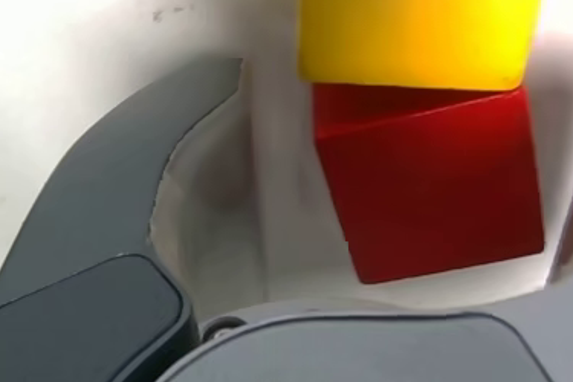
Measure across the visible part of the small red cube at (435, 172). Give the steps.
True span: about 3.9 cm
Edges: (329, 185), (536, 161)
Apparent span = sqrt((536 - 329)^2 + (185 - 161)^2) = 208 px
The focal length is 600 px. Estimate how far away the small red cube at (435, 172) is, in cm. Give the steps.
Distance from the camera = focal length * true span / apparent span = 600 * 3.9 / 208 = 11.2 cm
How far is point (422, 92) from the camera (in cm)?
11.4
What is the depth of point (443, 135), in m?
0.112
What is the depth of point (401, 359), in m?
0.056
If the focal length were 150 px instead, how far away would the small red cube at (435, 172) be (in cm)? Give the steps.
Distance from the camera = focal length * true span / apparent span = 150 * 3.9 / 208 = 2.8 cm
